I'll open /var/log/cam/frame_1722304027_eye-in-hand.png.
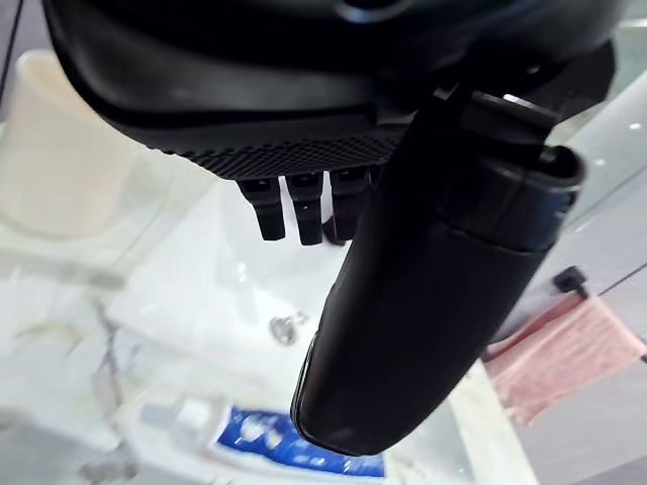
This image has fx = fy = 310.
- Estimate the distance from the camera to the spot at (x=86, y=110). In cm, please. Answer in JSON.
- {"value_cm": 20.9}
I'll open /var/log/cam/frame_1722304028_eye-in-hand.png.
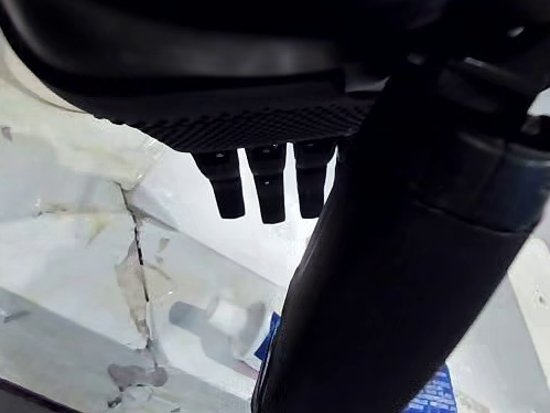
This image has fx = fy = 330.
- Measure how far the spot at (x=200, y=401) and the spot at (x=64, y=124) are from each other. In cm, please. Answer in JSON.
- {"value_cm": 21.4}
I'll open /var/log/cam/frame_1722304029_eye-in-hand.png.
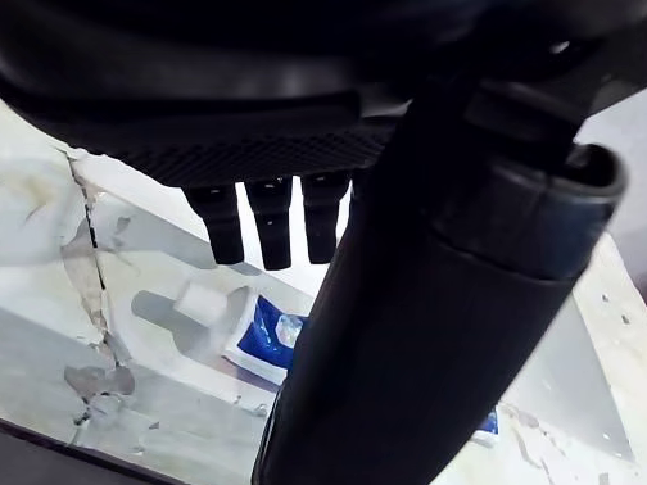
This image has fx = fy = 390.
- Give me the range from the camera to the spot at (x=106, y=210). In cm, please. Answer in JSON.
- {"value_cm": 20.7}
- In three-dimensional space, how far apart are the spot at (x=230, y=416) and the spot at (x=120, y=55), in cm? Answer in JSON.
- {"value_cm": 17.6}
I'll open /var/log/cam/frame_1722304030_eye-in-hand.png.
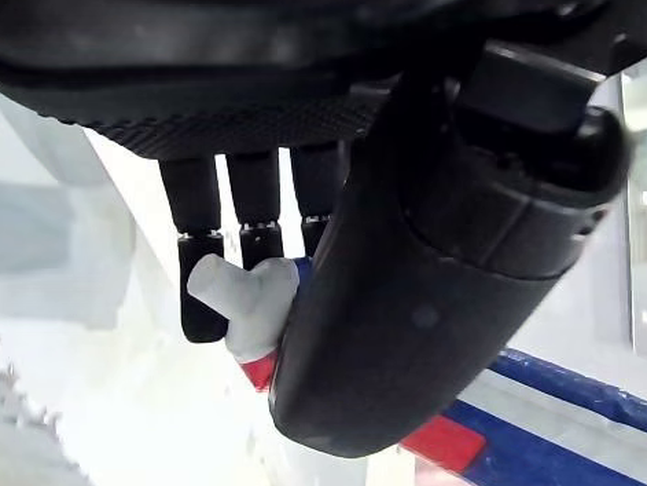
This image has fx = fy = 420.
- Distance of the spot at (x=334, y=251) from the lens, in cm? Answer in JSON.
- {"value_cm": 6.2}
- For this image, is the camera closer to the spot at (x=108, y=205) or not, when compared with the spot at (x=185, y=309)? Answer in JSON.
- {"value": false}
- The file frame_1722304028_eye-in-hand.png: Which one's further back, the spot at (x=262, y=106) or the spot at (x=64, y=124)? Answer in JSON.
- {"value": "spot at (x=64, y=124)"}
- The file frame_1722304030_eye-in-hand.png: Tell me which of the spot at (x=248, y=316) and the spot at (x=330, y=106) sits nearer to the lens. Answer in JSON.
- {"value": "spot at (x=330, y=106)"}
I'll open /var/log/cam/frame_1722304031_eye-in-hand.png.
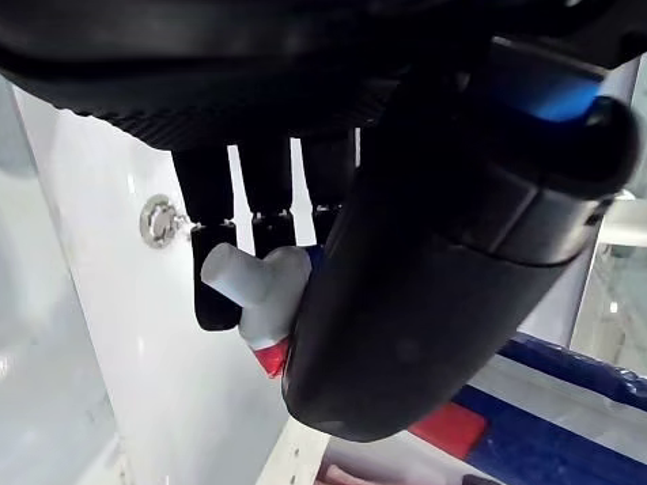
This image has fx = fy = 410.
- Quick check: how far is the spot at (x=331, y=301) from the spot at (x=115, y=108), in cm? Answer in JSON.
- {"value_cm": 4.7}
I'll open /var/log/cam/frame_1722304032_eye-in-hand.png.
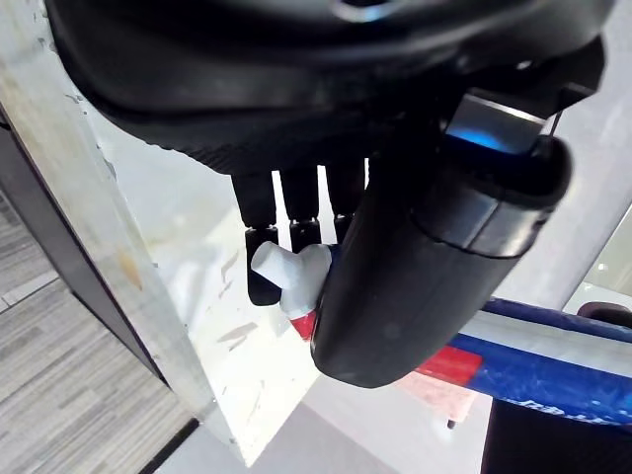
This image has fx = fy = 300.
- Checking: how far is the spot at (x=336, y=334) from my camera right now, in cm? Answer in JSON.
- {"value_cm": 7.5}
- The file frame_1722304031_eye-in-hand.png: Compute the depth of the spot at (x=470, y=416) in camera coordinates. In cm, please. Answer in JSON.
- {"value_cm": 8.3}
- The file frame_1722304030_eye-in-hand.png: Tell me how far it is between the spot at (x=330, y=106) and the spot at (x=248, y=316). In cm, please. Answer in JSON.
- {"value_cm": 5.2}
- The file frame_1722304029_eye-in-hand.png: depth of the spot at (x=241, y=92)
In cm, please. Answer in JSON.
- {"value_cm": 5.6}
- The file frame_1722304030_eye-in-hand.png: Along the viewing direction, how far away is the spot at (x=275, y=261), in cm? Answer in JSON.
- {"value_cm": 11.0}
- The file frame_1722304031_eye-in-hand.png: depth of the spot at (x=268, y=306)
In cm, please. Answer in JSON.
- {"value_cm": 9.5}
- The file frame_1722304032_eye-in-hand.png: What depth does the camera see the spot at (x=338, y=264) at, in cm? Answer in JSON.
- {"value_cm": 7.2}
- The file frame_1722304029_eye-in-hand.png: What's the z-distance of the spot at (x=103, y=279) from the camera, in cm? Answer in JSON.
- {"value_cm": 18.4}
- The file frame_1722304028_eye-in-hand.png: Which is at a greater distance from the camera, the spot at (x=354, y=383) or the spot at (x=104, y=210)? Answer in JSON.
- {"value": "spot at (x=104, y=210)"}
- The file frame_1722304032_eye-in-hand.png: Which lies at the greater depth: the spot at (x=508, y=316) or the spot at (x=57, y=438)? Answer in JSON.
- {"value": "spot at (x=57, y=438)"}
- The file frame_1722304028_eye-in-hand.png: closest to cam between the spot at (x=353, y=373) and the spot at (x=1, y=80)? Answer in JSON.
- {"value": "spot at (x=353, y=373)"}
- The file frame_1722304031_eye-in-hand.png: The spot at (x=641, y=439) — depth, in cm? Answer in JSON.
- {"value_cm": 7.5}
